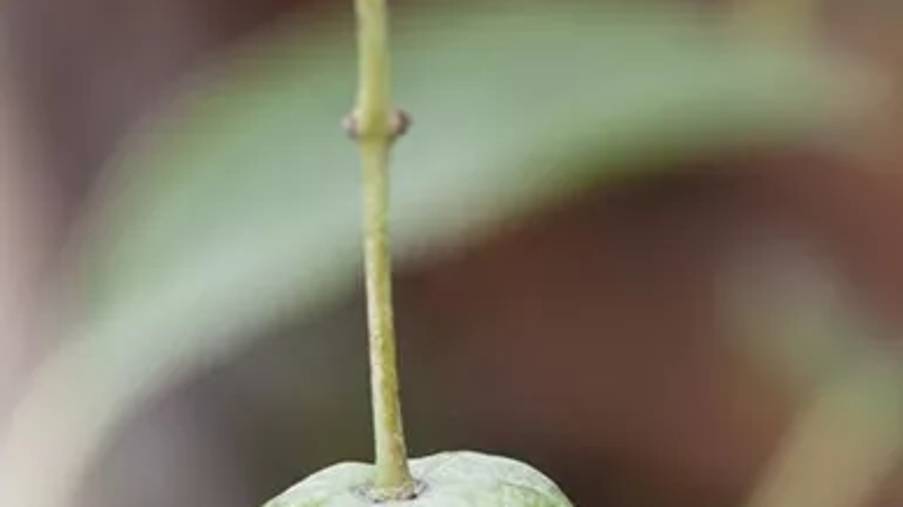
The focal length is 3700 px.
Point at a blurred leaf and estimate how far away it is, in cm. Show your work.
Position in the image: (459, 170)
Edges: (89, 268), (829, 59)
Apparent span = √((829 − 89)² + (268 − 59)²) = 769 px
Physical span ≈ 5.0 cm
Distance = focal length × physical span ÷ apparent span = 3700 × 5.0 ÷ 769 = 24.1 cm
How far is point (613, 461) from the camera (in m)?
0.357
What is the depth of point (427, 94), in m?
0.240
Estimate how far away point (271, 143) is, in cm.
24.0
